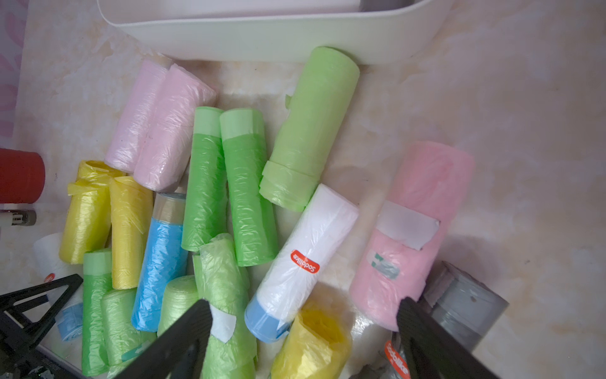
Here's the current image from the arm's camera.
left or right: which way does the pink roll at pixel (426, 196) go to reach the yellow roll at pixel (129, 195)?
left
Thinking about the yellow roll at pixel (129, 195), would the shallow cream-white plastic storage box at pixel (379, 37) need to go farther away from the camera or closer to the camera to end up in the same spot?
farther
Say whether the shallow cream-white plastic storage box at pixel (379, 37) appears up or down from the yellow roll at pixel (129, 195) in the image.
up
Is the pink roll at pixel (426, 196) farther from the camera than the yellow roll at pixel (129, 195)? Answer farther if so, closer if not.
closer
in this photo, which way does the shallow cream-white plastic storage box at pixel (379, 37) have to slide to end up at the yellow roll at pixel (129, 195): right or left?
left
